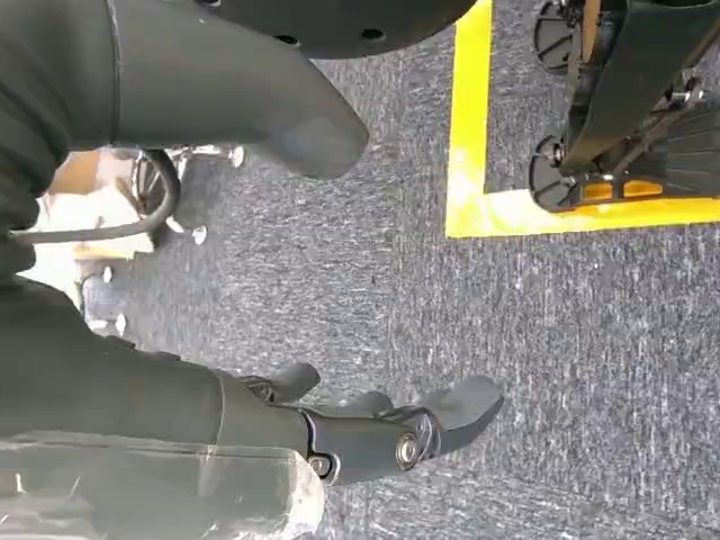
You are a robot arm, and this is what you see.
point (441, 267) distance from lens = 75.4 centimetres.
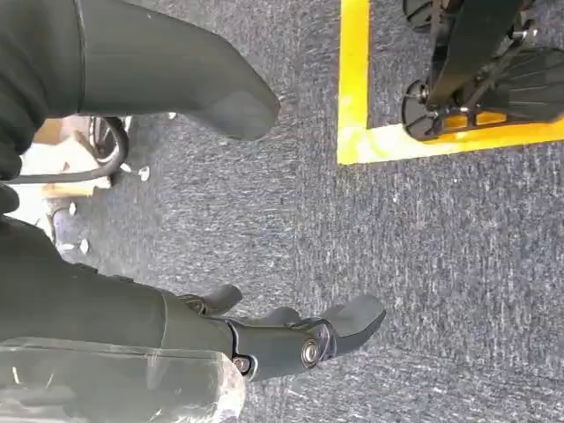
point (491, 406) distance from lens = 55.2 centimetres.
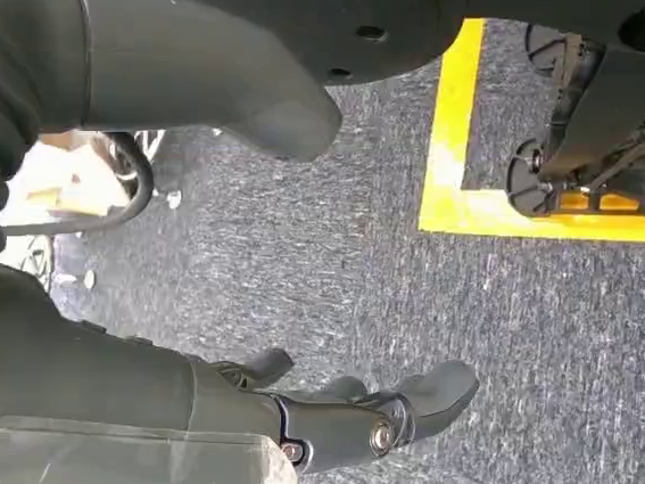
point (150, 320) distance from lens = 126.7 centimetres.
